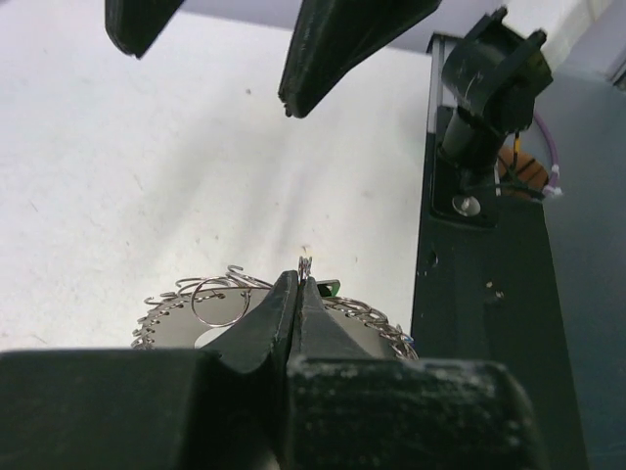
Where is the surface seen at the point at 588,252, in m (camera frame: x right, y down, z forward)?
(0.285, 0.013, 0.391)

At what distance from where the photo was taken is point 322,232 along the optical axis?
0.383m

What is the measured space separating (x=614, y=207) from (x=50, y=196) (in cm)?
61.3

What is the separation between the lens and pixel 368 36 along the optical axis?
134 mm

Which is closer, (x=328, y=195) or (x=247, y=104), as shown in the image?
(x=328, y=195)

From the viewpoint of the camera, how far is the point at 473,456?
29 mm

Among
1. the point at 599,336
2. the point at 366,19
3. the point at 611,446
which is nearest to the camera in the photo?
the point at 366,19

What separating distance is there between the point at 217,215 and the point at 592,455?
1.200ft

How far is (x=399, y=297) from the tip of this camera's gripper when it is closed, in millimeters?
216

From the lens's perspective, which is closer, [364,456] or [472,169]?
[364,456]

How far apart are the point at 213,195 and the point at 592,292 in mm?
384

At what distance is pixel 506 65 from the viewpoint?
332mm

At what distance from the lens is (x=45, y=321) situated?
0.309 metres

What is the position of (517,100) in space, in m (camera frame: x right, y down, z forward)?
(0.190, -0.127, 0.349)

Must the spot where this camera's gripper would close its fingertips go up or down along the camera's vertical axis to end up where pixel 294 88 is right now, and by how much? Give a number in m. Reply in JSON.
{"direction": "up", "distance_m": 0.066}

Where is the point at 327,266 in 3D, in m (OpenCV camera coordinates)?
(0.015, 0.025, 0.360)

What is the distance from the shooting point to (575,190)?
446 mm

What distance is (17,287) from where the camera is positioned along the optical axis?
0.326 metres

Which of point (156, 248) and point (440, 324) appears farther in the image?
point (156, 248)

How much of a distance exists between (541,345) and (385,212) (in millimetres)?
185

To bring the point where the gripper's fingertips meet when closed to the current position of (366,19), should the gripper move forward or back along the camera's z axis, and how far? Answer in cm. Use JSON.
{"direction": "back", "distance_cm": 2.2}

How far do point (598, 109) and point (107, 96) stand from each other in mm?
682

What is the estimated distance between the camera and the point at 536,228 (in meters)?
0.403

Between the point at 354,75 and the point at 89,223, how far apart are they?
405 millimetres

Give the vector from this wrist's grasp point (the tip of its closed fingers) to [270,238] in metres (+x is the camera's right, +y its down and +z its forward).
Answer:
(-0.034, -0.018, 0.224)

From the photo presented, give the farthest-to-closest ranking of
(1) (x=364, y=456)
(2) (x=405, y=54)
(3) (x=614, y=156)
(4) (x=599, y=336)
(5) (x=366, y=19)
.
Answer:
1. (2) (x=405, y=54)
2. (3) (x=614, y=156)
3. (4) (x=599, y=336)
4. (5) (x=366, y=19)
5. (1) (x=364, y=456)

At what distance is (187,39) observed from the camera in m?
0.592
